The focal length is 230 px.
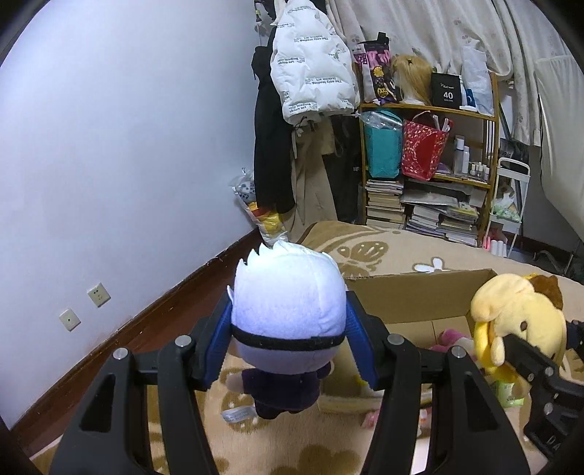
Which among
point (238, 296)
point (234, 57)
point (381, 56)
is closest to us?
point (238, 296)

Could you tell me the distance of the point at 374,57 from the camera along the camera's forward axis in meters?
0.69

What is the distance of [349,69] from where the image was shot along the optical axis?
2.334 ft

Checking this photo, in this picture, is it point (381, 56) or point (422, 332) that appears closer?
point (422, 332)

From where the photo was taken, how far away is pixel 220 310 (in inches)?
3.86

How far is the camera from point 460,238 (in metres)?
0.93

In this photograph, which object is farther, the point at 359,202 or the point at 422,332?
the point at 359,202

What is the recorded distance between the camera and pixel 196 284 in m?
1.12

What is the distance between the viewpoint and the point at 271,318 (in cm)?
9.4

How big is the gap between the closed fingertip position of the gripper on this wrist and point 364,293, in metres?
0.18

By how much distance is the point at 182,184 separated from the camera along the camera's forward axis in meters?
0.95

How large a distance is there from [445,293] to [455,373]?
26.0 centimetres

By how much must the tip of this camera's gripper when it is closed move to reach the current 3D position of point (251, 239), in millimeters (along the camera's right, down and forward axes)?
(-229, -31, 1245)

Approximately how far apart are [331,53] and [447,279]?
34.15 inches

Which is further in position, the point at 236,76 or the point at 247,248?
the point at 247,248

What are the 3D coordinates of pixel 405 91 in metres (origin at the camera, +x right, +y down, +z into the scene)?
(0.557, -0.701, 0.801)

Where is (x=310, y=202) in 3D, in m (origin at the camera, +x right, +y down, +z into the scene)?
(0.111, -0.189, 1.178)

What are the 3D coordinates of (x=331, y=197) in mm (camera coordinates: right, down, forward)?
(219, -209, 1134)

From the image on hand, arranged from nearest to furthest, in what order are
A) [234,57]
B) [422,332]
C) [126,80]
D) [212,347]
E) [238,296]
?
[212,347] → [238,296] → [422,332] → [126,80] → [234,57]

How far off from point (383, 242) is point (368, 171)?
644 mm

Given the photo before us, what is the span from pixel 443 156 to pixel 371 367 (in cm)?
124.0

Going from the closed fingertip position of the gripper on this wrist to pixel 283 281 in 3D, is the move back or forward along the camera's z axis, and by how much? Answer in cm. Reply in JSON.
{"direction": "back", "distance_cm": 3.0}

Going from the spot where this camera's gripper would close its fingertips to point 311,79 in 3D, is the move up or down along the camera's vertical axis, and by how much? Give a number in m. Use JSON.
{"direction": "up", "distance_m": 0.614}

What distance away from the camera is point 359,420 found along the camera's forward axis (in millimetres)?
202

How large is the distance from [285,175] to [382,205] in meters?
0.52

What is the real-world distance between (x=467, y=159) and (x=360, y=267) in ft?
3.06

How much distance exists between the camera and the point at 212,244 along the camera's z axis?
3.859 ft
